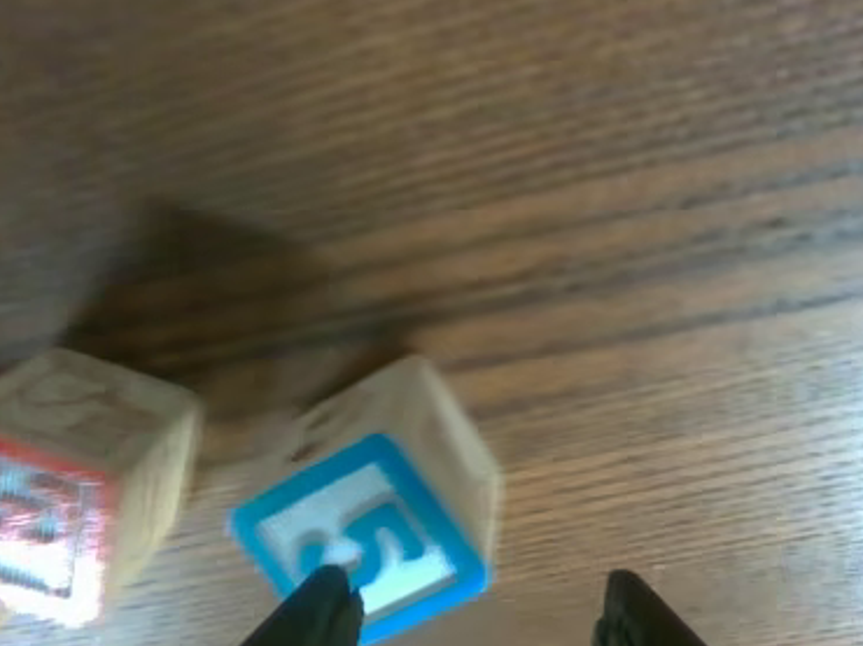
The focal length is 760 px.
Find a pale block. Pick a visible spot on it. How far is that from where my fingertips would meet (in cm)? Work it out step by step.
Where the fingertips would meet: at (469, 606), depth ≈ 9.5 cm
Pale block: at (54, 455), depth ≈ 11.0 cm
Forward = object depth - fingertip depth = 11.0 - 9.5 = 1.5 cm
Right of the fingertips ≈ -6.1 cm
Down from the fingertips ≈ -1.6 cm
Straight-line distance = √(forward² + right² + down²) = √(1.5² + (-6.1)² + (-1.6)²) = 6.5 cm
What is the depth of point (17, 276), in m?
0.135
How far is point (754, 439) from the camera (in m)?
0.132
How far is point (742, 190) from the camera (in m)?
0.119
